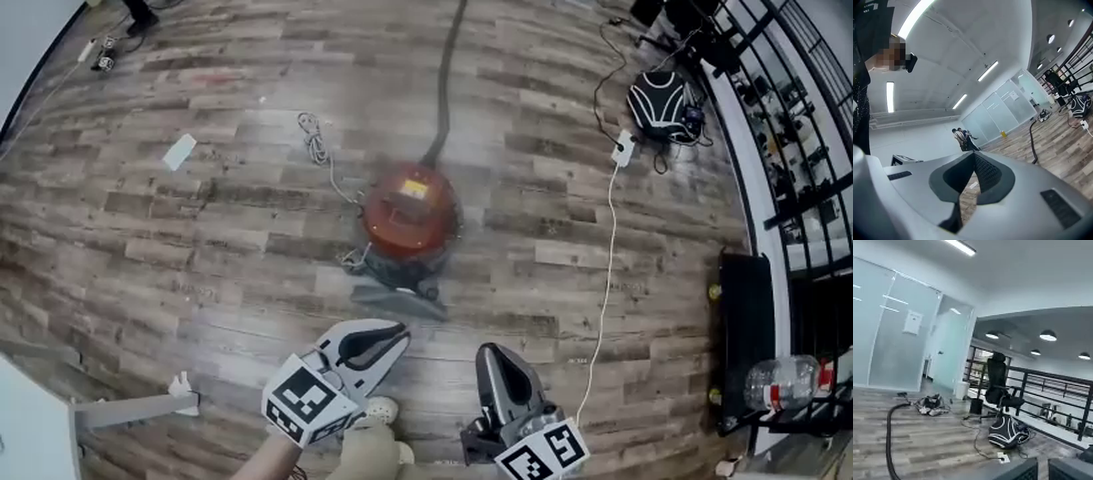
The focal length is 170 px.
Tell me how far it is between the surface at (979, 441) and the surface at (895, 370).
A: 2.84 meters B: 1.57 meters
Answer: A: 2.84 meters
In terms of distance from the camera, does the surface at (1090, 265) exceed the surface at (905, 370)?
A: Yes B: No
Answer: B: No
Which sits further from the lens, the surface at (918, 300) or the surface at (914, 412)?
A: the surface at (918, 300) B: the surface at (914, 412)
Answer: A: the surface at (918, 300)
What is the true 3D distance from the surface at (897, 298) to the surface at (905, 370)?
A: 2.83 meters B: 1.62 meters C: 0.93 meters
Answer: B: 1.62 meters
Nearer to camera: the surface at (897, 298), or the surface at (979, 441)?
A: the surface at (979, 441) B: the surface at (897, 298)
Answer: A: the surface at (979, 441)
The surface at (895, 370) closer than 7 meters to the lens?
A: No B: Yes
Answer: B: Yes
